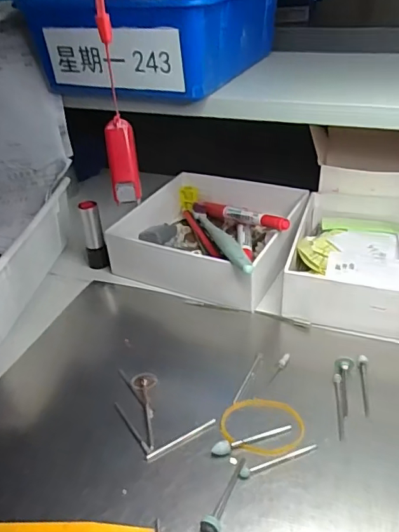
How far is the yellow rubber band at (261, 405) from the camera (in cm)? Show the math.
Opposite edges: (219, 420), (305, 435)
Real size across the view ≈ 4.9 cm
Apparent size = √((305 - 219)² + (435 - 420)²) = 87 px
Focal length ≈ 490 px
Distance from the camera = focal length × real size / apparent size = 490 × 4.9 / 87 = 27.6 cm
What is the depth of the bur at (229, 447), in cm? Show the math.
Opposite edges: (211, 455), (289, 425)
Real size across the view ≈ 4.6 cm
Apparent size = √((289 - 211)² + (455 - 425)²) = 84 px
Distance from the camera = focal length × real size / apparent size = 490 × 4.6 / 84 = 26.8 cm
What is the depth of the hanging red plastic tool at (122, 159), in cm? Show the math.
Opposite edges: (116, 115), (128, 203)
Real size across the view ≈ 4.9 cm
Apparent size = √((128 - 116)² + (203 - 115)²) = 89 px
Distance from the camera = focal length × real size / apparent size = 490 × 4.9 / 89 = 27.0 cm
